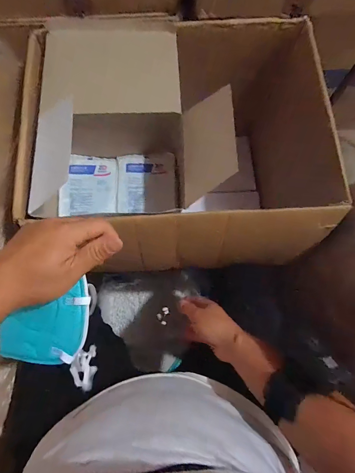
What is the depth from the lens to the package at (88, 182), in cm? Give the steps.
Edge pixels: (86, 156), (86, 215)
Real size across the line of sight ~ 13.3 cm
Apparent size = 215 - 156 = 59 px
Focal length ~ 280 px
Distance = focal length * real size / apparent size = 280 * 13.3 / 59 = 63.1 cm
